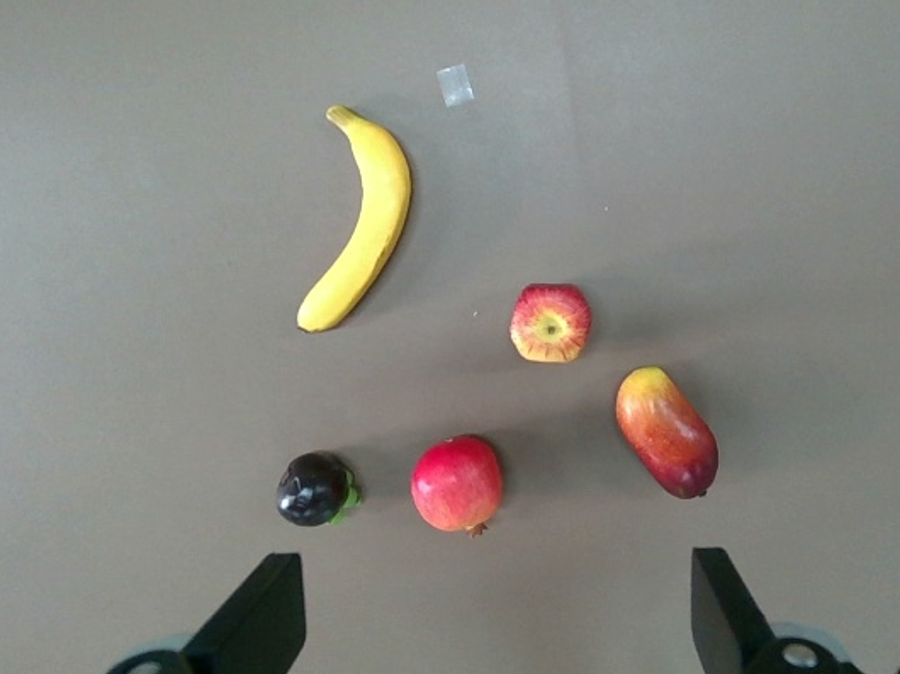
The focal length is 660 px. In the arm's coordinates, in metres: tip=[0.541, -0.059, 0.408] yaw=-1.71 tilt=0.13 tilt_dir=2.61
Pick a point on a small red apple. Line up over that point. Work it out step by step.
Small red apple: at (551, 318)
Where the gripper would land: (552, 302)
Gap right in the picture ≈ -0.001 m
Gap up in the picture ≈ -0.012 m
Picture right, in the arm's axes = (cos(yaw), sin(yaw)) = (cos(-1.71), sin(-1.71)) = (-0.139, -0.990)
Picture up, in the arm's axes = (-sin(yaw), cos(yaw)) = (0.990, -0.139)
Move = gap right × picture right + gap up × picture up = -0.001 × (-0.139, -0.990) + (-0.012) × (0.990, -0.139) = (-0.012, 0.003) m
Goal = tip + move = (0.541, -0.059) + (-0.012, 0.003) = (0.529, -0.056) m
Length of the move = √((-0.012)² + 0.003²) = 0.012 m
Already lined up (within 0.02 m)? 0.012 < 0.02, so yes
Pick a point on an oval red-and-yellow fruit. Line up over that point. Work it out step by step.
Oval red-and-yellow fruit: at (661, 423)
Where the gripper would land: (552, 302)
Gap right in the picture ≈ 0.087 m
Gap up in the picture ≈ -0.104 m
Picture right, in the arm's axes = (cos(yaw), sin(yaw)) = (cos(-1.71), sin(-1.71)) = (-0.139, -0.990)
Picture up, in the arm's axes = (-sin(yaw), cos(yaw)) = (0.990, -0.139)
Move = gap right × picture right + gap up × picture up = 0.087 × (-0.139, -0.990) + (-0.104) × (0.990, -0.139) = (-0.115, -0.072) m
Goal = tip + move = (0.541, -0.059) + (-0.115, -0.072) = (0.426, -0.131) m
Length of the move = √((-0.115)² + (-0.072)²) = 0.136 m
Already lined up (within 0.02 m)? 0.136 ≥ 0.02, so no
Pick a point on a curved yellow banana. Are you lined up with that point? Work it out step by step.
Curved yellow banana: at (343, 284)
Where the gripper would land: (552, 302)
Gap right in the picture ≈ -0.172 m
Gap up in the picture ≈ 0.013 m
Picture right, in the arm's axes = (cos(yaw), sin(yaw)) = (cos(-1.71), sin(-1.71)) = (-0.139, -0.990)
Picture up, in the arm's axes = (-sin(yaw), cos(yaw)) = (0.990, -0.139)
Move = gap right × picture right + gap up × picture up = -0.172 × (-0.139, -0.990) + 0.013 × (0.990, -0.139) = (0.037, 0.168) m
Goal = tip + move = (0.541, -0.059) + (0.037, 0.168) = (0.578, 0.109) m
Length of the move = √(0.037² + 0.168²) = 0.172 m
Lined up (within 0.02 m)? 0.172 ≥ 0.02, so no
